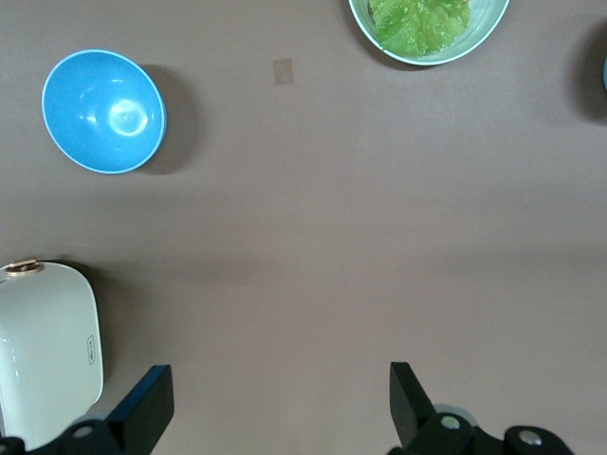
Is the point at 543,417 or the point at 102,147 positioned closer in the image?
the point at 102,147

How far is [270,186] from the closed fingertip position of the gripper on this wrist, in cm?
35.5

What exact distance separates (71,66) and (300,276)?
0.376 meters

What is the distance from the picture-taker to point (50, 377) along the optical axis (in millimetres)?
433

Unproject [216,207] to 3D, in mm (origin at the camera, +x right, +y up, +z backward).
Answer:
(-122, 33, -500)

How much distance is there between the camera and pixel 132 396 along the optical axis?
0.402ft

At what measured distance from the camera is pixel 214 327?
54.4 centimetres

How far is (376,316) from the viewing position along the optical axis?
0.547 m

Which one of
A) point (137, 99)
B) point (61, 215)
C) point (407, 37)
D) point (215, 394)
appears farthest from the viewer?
point (215, 394)

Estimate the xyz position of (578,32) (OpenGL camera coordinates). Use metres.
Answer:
(0.341, 0.250, -0.460)

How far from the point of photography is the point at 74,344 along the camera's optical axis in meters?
0.469

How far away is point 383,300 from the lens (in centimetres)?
54.1

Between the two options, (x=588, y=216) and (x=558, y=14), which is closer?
(x=558, y=14)

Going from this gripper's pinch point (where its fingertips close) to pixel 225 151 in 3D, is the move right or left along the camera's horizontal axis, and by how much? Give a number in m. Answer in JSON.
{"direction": "left", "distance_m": 0.096}

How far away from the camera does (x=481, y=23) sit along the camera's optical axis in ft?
1.462

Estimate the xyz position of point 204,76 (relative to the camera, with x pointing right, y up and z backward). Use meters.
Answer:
(-0.128, 0.195, -0.459)

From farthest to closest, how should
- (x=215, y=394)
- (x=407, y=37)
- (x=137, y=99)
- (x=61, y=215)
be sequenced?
(x=215, y=394), (x=61, y=215), (x=137, y=99), (x=407, y=37)

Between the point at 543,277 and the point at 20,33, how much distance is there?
30.26 inches

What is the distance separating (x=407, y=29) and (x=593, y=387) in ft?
2.036

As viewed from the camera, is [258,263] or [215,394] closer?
[258,263]

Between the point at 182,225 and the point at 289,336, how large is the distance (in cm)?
22.6

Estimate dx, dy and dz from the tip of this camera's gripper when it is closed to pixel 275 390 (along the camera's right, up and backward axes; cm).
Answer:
(-3.8, -18.6, -41.0)

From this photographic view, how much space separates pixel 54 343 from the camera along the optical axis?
0.436 meters

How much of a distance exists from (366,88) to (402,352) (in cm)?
38.7

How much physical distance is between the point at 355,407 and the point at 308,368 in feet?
0.344

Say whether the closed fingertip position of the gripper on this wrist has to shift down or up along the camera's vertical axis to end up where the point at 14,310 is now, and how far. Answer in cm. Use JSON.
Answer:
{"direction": "down", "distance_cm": 2.3}

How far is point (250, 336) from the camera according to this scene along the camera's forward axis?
1.803ft
